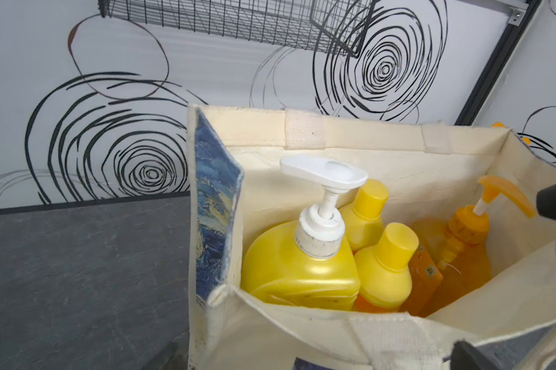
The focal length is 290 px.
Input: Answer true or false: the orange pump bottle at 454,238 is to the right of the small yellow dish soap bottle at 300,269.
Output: true
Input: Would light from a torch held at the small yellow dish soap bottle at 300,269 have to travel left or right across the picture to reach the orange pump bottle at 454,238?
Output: right
